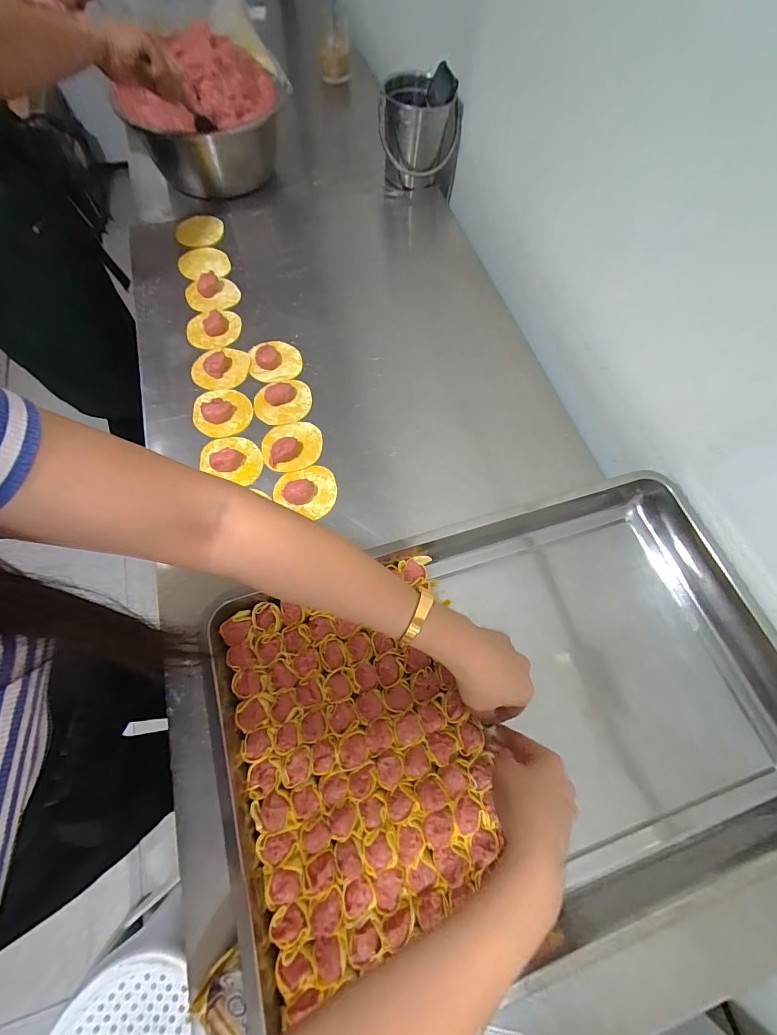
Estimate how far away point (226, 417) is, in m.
0.562
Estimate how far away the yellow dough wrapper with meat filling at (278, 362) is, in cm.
61.2
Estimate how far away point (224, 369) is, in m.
0.597
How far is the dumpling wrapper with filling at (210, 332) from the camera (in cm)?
63.5
